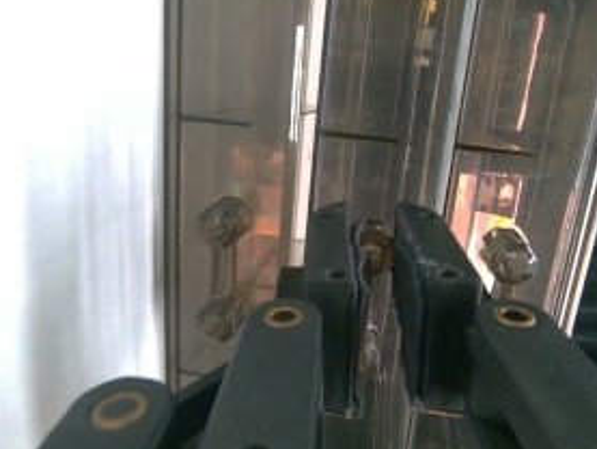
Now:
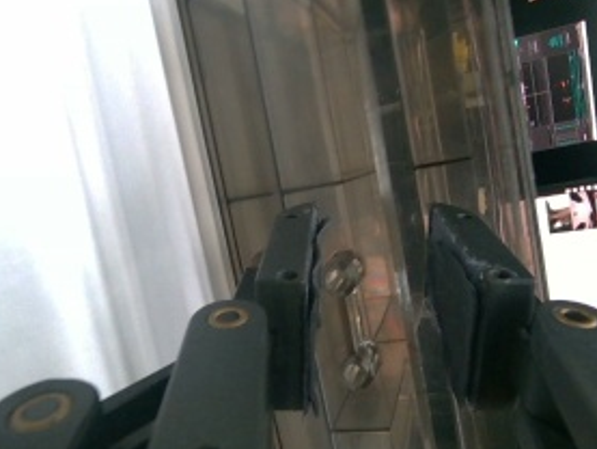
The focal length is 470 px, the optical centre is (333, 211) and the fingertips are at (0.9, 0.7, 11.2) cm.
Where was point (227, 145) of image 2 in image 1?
[191, 59]
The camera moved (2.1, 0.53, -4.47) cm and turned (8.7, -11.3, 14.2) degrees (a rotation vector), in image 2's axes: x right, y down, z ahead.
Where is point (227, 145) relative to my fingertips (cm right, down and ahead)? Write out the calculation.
In image 1: (191, 59)
Lens distortion: small
Without the rotation = (191, 59) rotated by (-8.7, 11.3, -14.2) degrees = (268, 164)
Parallax in x = 268 - 227 = 41 px
Pixels from centre = 268 - 333 = -65 px
Depth = (focal length · move right - pixels from centre · move ahead) / parallax = (470 · 2.1 - (-65) · (-4.47)) / 41 = (987 - 290.55) / 41 = 696.45 / 41 = 17.0 cm
Right of the camera = (x - centre x) · depth / focal length = (227 - 333) · 17.0 / 470 = -3.8 cm
Down from the camera = (y - centre y) · depth / focal length = (145 - 211) · 17.0 / 470 = -2.4 cm
From the fingertips = (right, down, depth) - fingertips = (-3.8, -2.4, 17.0) - (0.9, 0.7, 11.2) = (-4.7, -3.1, 5.8) cm
Between the fingers? no
